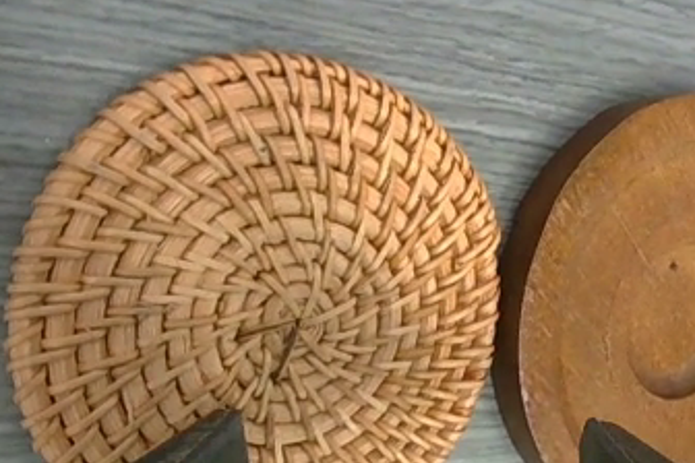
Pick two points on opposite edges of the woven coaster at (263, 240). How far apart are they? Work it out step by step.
Real span ≈ 9.4 cm
Edge pixels: (35, 206), (477, 393)
Span in the image = sqrt((477 - 35)^2 + (393 - 206)^2) = 480 px
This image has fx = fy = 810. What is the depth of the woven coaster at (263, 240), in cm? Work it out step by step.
Distance from the camera = focal length * real span / span in the image = 810 * 9.4 / 480 = 15.9 cm
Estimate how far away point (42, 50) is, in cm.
13.0
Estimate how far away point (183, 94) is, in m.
0.14
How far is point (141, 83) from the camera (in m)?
0.14
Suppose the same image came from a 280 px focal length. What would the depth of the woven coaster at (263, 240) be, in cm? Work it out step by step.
Distance from the camera = focal length * real span / span in the image = 280 * 9.4 / 480 = 5.5 cm
